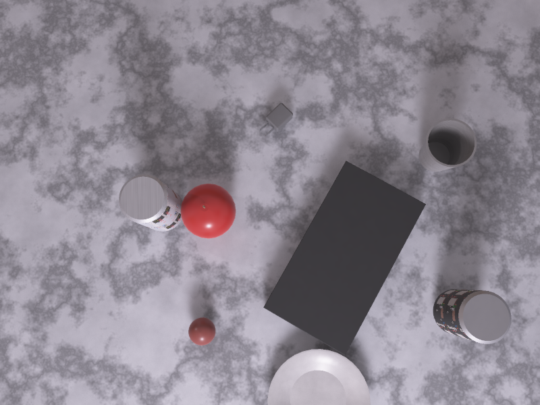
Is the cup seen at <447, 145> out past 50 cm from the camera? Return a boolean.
True
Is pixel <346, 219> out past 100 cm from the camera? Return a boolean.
False
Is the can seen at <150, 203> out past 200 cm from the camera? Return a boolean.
False
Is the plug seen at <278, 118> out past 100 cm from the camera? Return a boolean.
False
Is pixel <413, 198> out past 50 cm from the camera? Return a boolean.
True
